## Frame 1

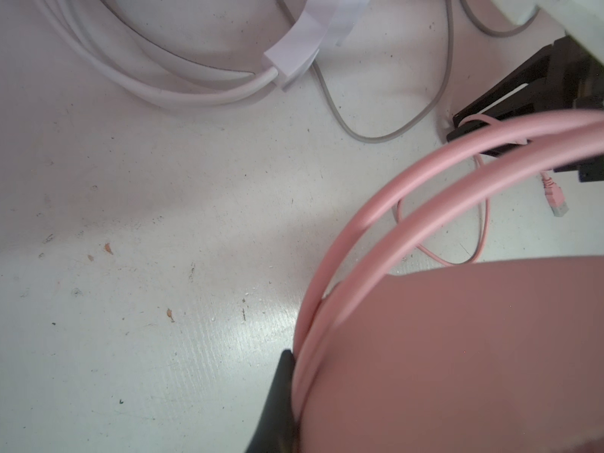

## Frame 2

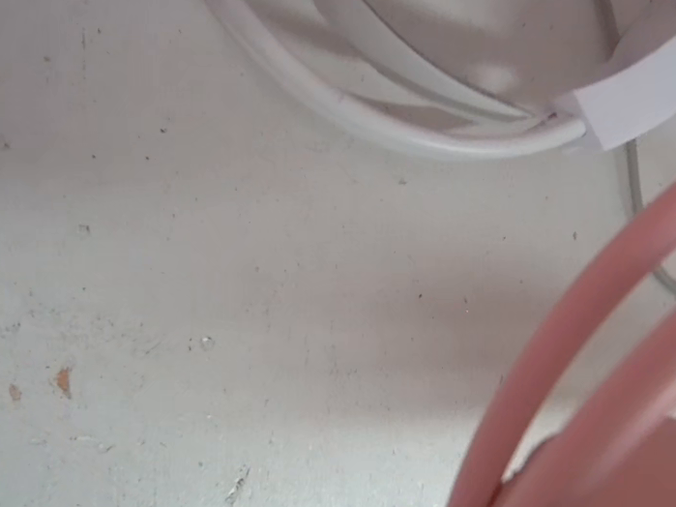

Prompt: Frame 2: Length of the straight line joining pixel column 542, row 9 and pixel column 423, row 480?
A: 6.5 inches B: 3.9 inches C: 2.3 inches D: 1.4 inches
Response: A: 6.5 inches

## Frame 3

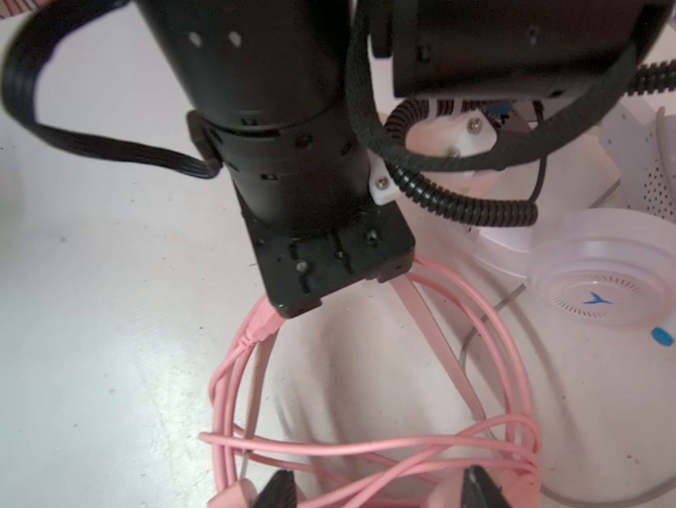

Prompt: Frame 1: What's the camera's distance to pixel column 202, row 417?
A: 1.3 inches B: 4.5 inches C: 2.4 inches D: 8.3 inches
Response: D: 8.3 inches

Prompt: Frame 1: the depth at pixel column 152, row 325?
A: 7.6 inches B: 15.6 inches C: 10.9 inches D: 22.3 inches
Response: A: 7.6 inches

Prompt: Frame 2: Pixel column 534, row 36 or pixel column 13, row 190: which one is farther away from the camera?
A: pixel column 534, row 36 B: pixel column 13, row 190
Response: A: pixel column 534, row 36

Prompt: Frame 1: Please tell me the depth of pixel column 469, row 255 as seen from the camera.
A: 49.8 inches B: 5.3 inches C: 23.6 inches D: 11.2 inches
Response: D: 11.2 inches

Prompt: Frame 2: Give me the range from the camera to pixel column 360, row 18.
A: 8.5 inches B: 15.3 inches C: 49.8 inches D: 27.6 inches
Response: A: 8.5 inches

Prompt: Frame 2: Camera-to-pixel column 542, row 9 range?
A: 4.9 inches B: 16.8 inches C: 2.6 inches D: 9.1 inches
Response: D: 9.1 inches

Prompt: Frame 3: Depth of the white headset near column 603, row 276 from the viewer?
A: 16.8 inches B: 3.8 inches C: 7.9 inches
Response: C: 7.9 inches

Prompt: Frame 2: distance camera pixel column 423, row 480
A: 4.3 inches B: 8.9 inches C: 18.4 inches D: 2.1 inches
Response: B: 8.9 inches

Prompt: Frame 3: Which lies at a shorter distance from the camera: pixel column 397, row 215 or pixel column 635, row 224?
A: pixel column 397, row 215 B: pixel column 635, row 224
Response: A: pixel column 397, row 215

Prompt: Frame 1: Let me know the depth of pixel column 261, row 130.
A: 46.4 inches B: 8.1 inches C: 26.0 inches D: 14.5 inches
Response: B: 8.1 inches

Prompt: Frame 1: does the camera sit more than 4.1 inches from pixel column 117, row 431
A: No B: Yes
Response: B: Yes

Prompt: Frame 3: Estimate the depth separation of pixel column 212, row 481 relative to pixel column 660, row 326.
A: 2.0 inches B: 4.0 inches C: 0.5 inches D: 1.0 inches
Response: B: 4.0 inches

